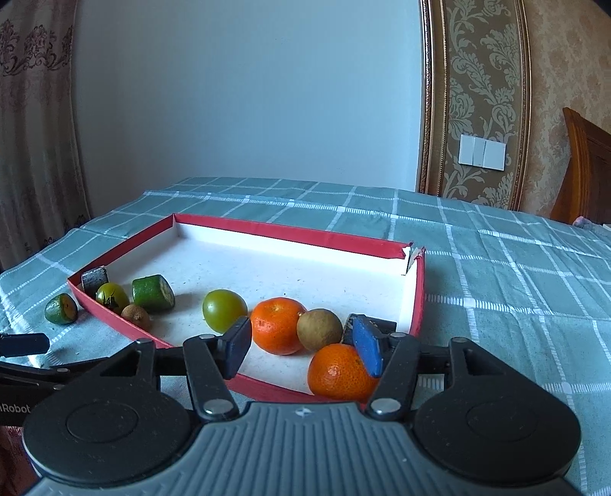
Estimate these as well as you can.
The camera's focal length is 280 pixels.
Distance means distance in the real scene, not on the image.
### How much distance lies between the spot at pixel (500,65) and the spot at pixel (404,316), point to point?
It comes to 0.884 metres.

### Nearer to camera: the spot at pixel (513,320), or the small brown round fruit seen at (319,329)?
the small brown round fruit seen at (319,329)

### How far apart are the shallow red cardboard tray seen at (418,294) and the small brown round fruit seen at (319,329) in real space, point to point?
Roughly 0.091 metres.

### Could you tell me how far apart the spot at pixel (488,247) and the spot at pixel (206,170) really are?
approx 0.823 metres

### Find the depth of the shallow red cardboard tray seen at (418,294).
I'd say 0.211 metres.

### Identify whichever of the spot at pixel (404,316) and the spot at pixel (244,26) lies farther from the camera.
The spot at pixel (244,26) is further away.

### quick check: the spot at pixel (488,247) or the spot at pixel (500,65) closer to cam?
The spot at pixel (488,247).

